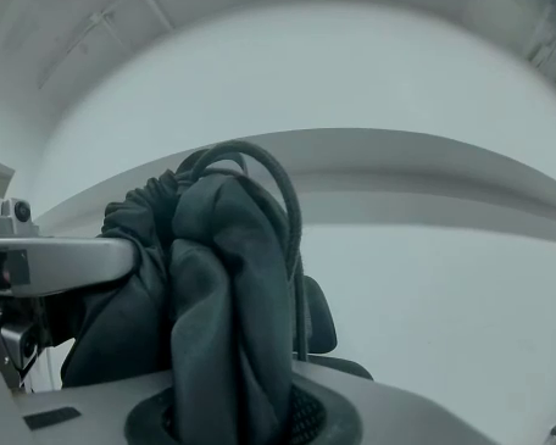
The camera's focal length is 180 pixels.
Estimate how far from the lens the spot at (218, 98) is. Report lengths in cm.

I'd say 43.6 cm.

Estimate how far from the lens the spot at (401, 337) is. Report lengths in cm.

I'd say 33.3 cm.

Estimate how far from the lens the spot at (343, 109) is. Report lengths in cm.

I'd say 37.4 cm.

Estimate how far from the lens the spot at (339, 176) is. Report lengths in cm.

I'd say 49.1 cm.

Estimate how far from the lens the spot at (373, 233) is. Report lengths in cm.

I'd say 43.0 cm.

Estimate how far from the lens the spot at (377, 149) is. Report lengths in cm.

I'd say 40.3 cm.

